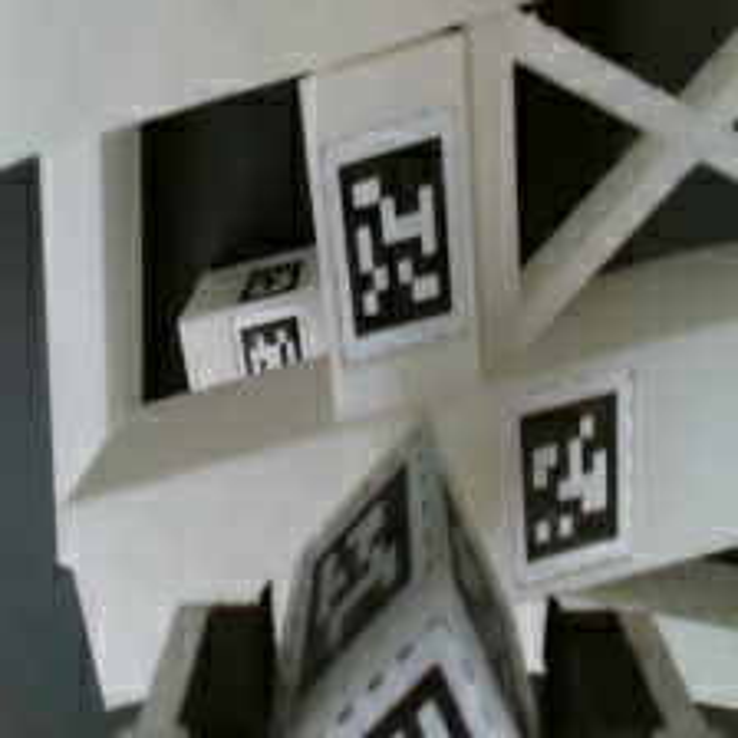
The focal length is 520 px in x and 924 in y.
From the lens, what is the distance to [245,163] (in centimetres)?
19.1

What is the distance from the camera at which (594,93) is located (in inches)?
4.06

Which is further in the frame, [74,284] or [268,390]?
[74,284]

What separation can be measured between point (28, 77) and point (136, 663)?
0.230 ft

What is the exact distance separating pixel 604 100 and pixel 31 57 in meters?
0.107

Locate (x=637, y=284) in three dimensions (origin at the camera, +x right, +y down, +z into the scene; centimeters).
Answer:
(6.1, -1.0, 12.1)

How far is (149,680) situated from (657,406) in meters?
0.112

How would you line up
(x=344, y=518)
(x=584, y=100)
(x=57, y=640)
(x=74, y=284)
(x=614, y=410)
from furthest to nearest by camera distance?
(x=57, y=640) → (x=584, y=100) → (x=74, y=284) → (x=614, y=410) → (x=344, y=518)

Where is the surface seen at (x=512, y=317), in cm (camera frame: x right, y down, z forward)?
(2.9, -0.5, 11.0)

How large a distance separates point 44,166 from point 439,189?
0.133 m

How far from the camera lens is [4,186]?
0.634 feet

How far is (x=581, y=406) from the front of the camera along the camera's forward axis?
0.105 meters

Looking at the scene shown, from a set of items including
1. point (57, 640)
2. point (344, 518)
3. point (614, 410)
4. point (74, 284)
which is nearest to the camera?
point (344, 518)

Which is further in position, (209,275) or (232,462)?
(209,275)

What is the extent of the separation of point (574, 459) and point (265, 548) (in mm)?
65

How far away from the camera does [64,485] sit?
0.598 feet

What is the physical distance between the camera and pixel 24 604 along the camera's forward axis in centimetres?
22.5

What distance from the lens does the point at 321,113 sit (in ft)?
0.312

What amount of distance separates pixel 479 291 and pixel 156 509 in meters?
0.072

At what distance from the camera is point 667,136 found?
0.104 m

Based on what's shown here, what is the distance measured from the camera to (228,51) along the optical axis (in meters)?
0.092

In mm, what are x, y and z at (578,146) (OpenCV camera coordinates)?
(75, -45, 192)

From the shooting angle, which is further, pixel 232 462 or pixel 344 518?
pixel 232 462
